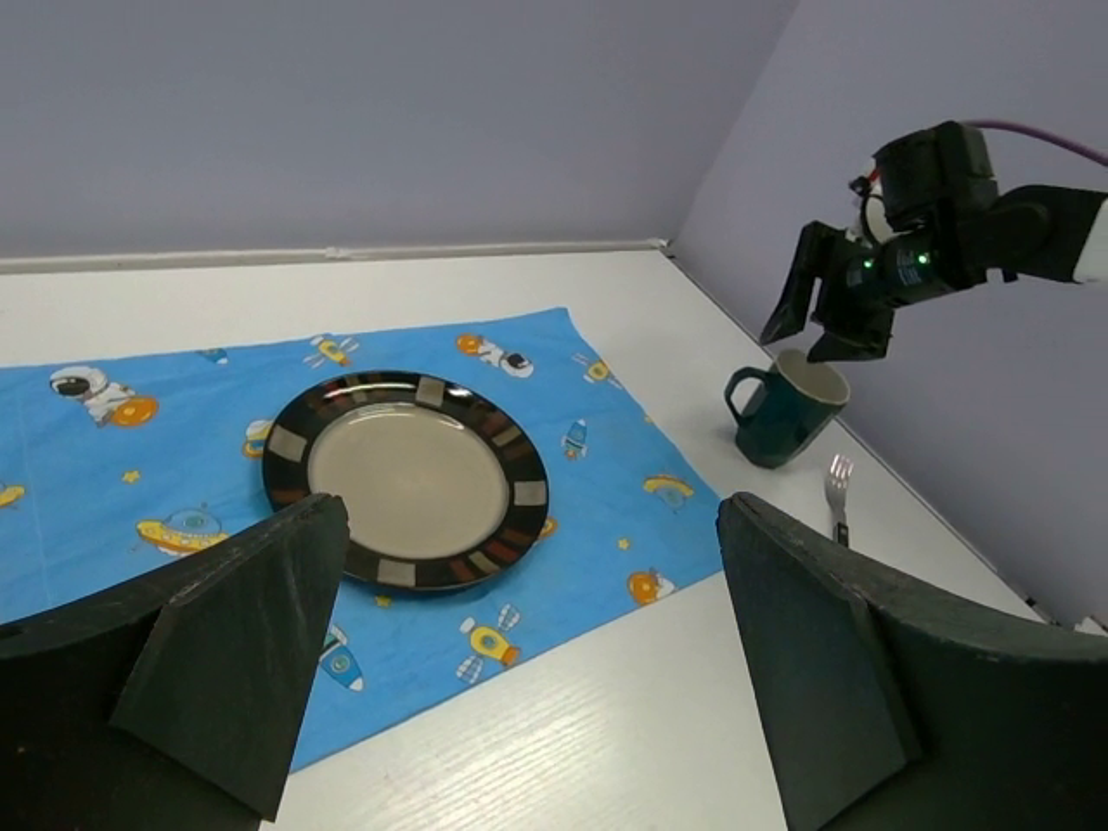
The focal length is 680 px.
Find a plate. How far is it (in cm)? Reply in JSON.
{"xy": [437, 475], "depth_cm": 55.8}
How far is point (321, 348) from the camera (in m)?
0.62
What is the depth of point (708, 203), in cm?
102.3
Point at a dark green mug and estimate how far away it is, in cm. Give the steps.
Location: (798, 397)
Edges: (745, 367), (814, 437)
Size in the image = √((814 - 745)² + (437 - 367)²) = 98 px
True size ≈ 10.1 cm
Distance from the camera = focal length · true size / size in the image = 680 · 10.1 / 98 = 70.1 cm
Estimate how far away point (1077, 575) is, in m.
0.73
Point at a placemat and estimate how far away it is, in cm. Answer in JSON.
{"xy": [128, 454], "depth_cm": 47.9}
